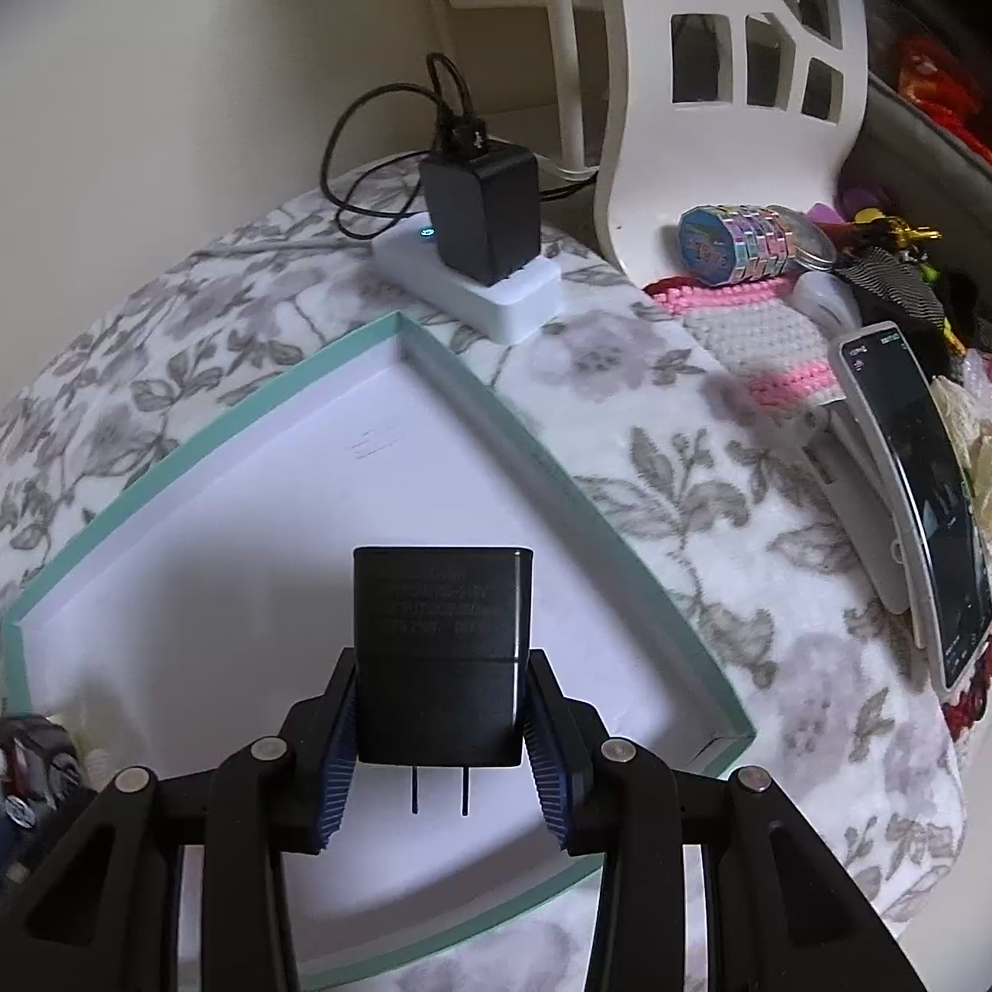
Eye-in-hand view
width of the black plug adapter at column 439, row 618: 3.8 centimetres
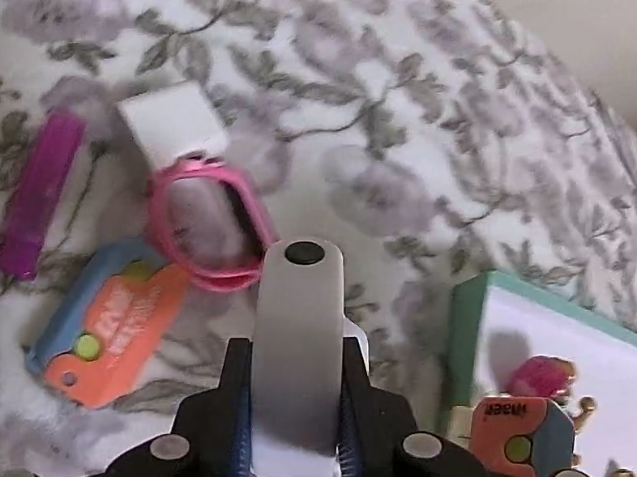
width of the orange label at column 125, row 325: 3.1 centimetres
